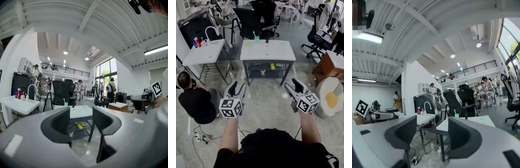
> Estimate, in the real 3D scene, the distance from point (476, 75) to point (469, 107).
About 18 ft.
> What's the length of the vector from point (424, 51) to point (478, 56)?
About 21 ft.
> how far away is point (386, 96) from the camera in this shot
About 11 ft.
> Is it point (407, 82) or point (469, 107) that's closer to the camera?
Point (469, 107).
